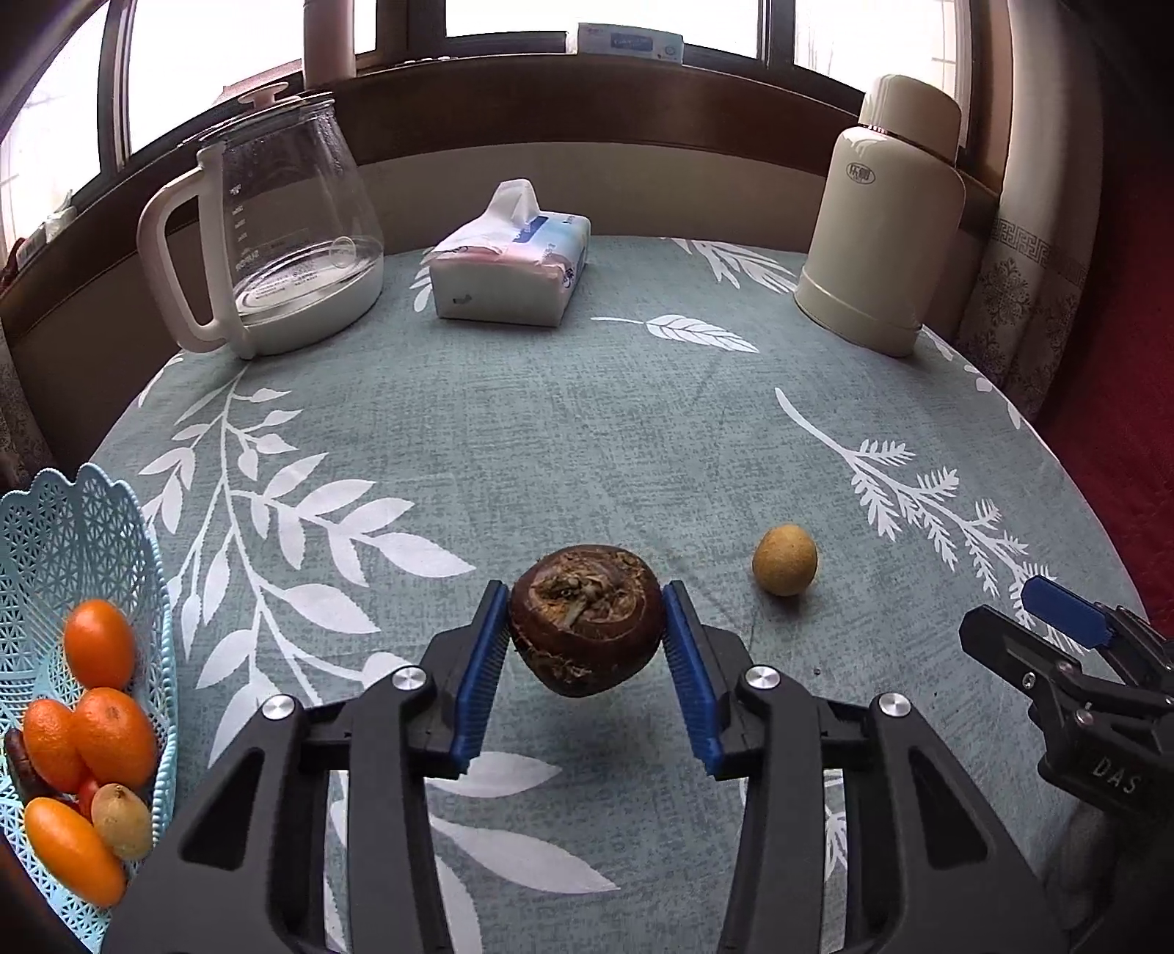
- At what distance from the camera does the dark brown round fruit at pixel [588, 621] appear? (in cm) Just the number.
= 10.2
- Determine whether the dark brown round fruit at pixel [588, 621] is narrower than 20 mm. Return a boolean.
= False
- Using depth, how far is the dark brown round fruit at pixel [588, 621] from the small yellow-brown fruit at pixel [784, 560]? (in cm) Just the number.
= 8.5
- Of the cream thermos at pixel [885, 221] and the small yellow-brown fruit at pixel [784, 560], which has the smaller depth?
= small yellow-brown fruit
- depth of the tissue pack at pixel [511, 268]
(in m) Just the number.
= 0.263
